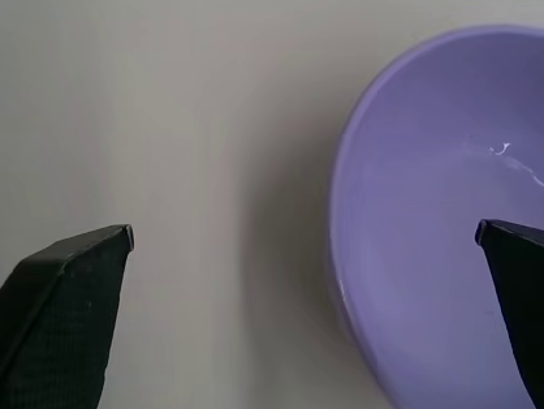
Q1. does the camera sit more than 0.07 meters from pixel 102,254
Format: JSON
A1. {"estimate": true}

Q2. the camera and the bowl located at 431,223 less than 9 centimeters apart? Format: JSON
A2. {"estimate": false}

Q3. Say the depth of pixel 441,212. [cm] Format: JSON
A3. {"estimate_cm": 18.7}

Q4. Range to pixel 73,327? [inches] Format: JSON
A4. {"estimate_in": 2.9}

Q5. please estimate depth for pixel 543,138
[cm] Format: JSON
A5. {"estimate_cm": 18.7}

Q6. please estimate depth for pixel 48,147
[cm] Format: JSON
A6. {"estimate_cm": 17.7}

